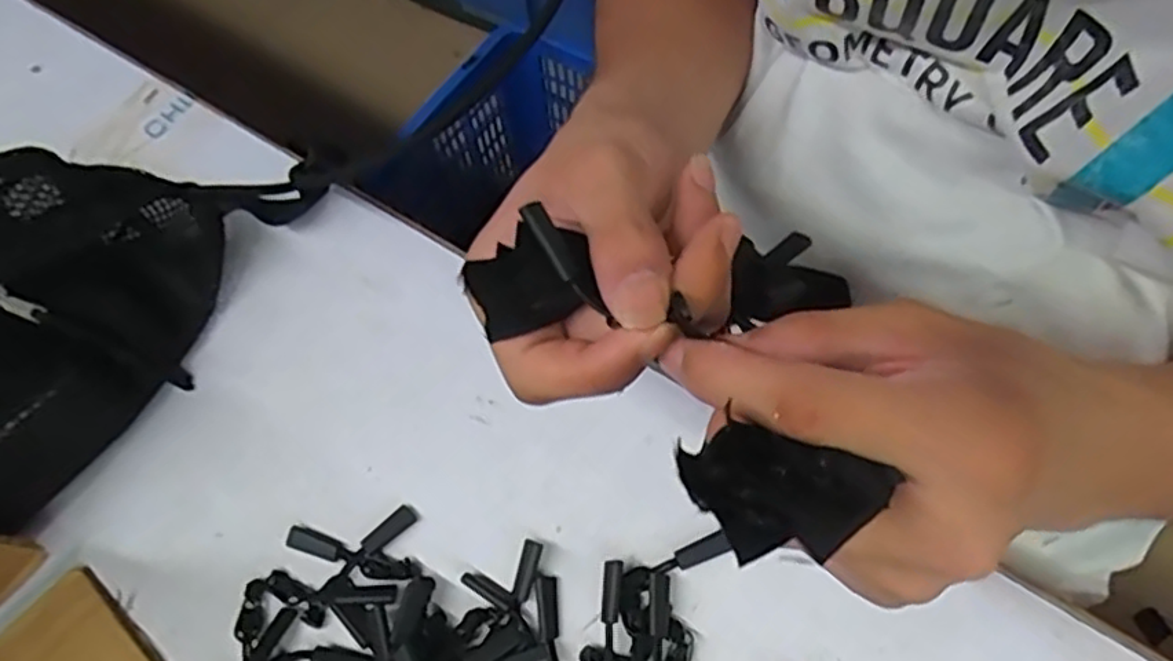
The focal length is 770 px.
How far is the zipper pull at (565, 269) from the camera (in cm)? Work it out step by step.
Opposite edges: (532, 202), (616, 327)
Real size ≈ 4.1 cm
Apparent size = sqrt((616 - 532)^2 + (327 - 202)^2) = 151 px
Distance from the camera = focal length * real size / apparent size = 770 * 4.1 / 151 = 20.9 cm
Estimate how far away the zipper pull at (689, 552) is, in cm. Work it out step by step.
Opposite edges: (653, 571), (726, 537)
Real size ≈ 3.3 cm
Apparent size = sqrt((726 - 653)^2 + (571 - 537)^2) = 81 px
Distance from the camera = focal length * real size / apparent size = 770 * 3.3 / 81 = 31.4 cm
